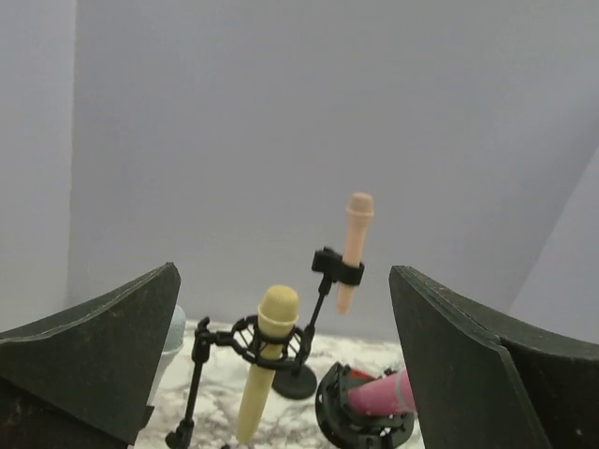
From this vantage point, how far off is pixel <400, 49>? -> 75.1 cm.
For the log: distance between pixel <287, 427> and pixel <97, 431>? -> 69.2 cm.
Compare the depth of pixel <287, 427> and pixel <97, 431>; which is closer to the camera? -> Pixel <97, 431>.
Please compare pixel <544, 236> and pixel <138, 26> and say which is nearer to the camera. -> Pixel <138, 26>.
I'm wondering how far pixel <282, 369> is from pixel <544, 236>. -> 93.4 cm.
